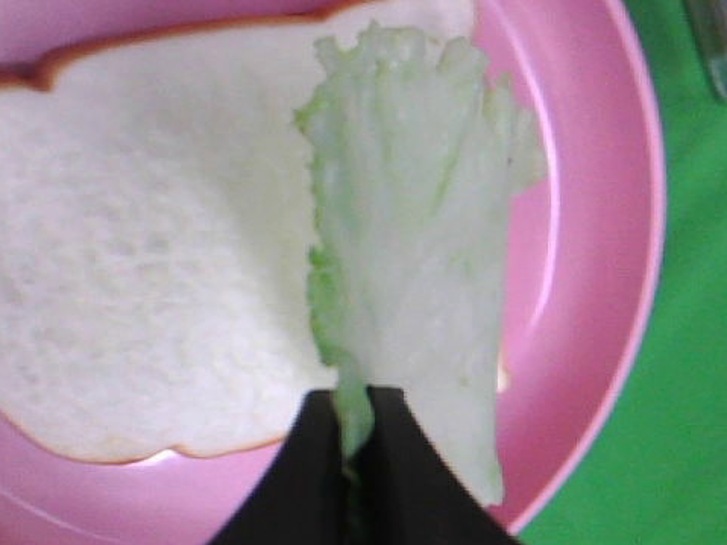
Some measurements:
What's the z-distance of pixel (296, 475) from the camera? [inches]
3.6
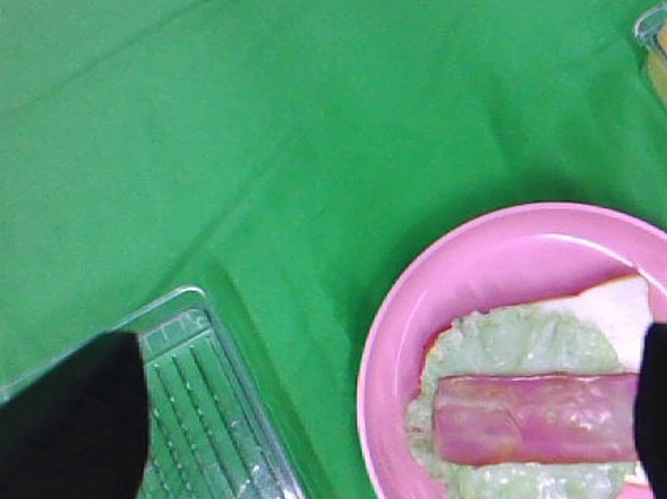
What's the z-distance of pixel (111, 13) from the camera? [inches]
19.3
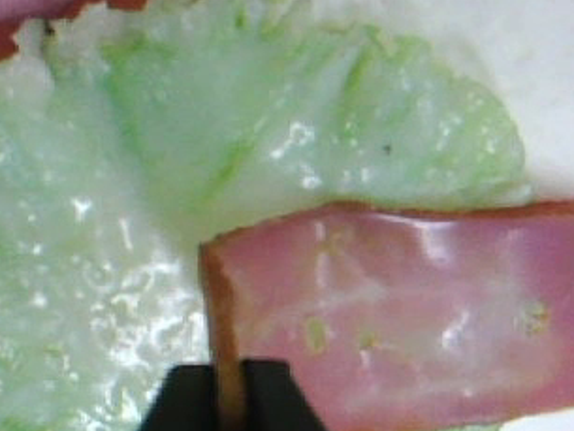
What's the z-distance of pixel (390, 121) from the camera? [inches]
6.0
